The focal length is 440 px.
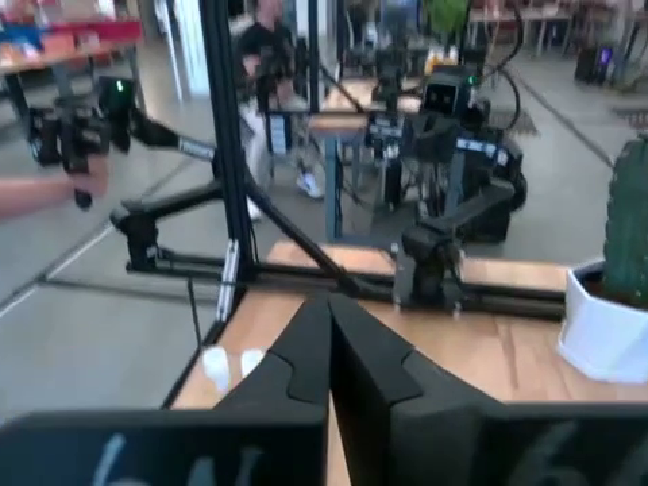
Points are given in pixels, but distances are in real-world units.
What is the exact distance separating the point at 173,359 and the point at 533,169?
3032 mm

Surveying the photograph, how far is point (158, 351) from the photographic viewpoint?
1959 mm

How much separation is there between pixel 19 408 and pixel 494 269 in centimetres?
186.8

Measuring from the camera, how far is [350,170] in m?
3.00

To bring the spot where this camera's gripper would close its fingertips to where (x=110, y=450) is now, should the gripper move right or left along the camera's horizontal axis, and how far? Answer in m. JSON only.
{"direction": "left", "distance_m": 0.019}

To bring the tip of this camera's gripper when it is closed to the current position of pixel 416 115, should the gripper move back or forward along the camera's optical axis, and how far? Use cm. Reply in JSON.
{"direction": "forward", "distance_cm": 50.8}

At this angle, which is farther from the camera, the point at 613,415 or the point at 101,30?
the point at 101,30

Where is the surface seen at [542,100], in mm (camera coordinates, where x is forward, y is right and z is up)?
(5019, 2419, 1590)

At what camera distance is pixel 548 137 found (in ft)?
13.63

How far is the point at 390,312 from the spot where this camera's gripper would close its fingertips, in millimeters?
735

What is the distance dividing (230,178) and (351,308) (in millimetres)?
747

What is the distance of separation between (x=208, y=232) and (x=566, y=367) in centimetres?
209.2

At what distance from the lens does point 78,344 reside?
200.4 centimetres

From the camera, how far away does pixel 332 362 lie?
8.1cm

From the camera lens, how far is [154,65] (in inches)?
189.23

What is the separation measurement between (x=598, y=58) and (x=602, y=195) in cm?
299.2

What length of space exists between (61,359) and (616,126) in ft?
16.25

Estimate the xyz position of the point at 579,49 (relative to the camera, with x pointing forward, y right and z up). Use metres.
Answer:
(5.276, 2.978, 2.265)

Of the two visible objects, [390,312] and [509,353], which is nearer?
[509,353]

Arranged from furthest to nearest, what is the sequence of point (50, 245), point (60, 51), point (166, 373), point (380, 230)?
point (60, 51) > point (50, 245) > point (380, 230) > point (166, 373)

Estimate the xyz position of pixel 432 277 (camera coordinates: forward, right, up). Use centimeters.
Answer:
(81.2, 19.6, -6.2)

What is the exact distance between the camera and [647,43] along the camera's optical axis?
497.8cm

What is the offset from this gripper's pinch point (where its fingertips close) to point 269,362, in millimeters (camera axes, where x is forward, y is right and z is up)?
(-40, -11, -1)

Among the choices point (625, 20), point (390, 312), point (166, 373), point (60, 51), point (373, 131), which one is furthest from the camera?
point (625, 20)

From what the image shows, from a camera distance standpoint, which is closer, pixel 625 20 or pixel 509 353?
pixel 509 353

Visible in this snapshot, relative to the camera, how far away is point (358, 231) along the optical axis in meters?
2.52

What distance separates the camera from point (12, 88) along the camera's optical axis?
12.953ft
